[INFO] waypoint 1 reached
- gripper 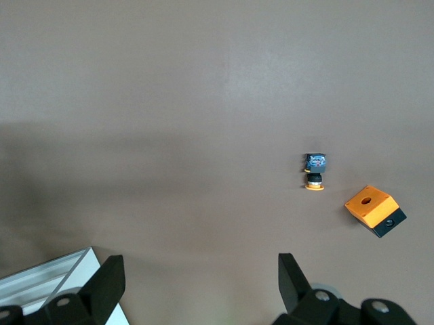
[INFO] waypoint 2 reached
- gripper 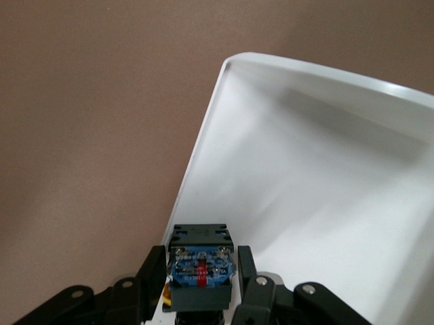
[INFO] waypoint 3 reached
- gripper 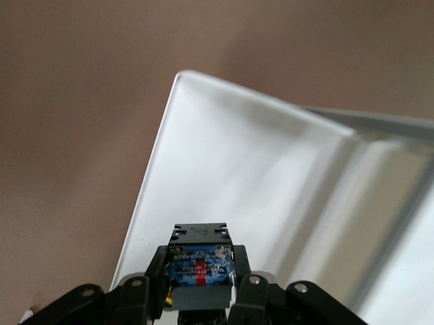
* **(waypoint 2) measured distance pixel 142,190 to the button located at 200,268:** 18.9 cm.
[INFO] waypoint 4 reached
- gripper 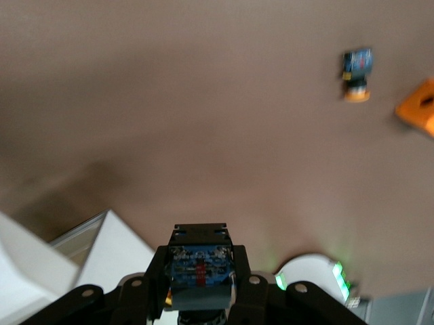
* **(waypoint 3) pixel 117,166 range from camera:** 40.2 cm.
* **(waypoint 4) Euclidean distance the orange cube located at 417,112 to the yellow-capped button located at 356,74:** 13.3 cm.
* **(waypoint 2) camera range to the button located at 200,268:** 13.6 cm.
